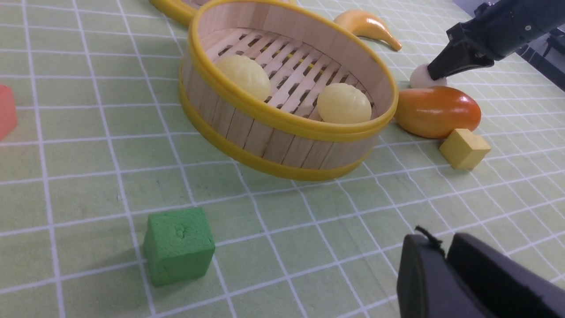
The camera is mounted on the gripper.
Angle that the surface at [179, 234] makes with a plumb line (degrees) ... 89
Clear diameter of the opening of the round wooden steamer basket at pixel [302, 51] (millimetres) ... 201
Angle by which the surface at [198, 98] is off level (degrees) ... 90
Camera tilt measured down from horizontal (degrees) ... 41
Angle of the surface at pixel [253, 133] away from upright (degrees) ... 2
